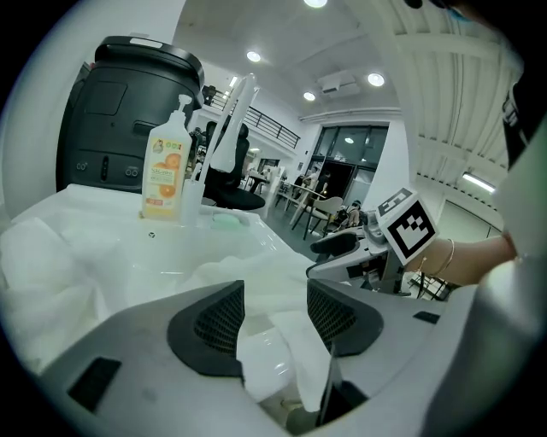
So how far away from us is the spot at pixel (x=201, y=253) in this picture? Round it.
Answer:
It's 0.3 m away.
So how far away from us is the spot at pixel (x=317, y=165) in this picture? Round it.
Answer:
It's 5.9 m away.
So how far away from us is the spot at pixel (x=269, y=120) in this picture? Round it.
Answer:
It's 5.2 m away.
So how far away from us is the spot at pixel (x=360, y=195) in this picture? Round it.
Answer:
It's 4.3 m away.
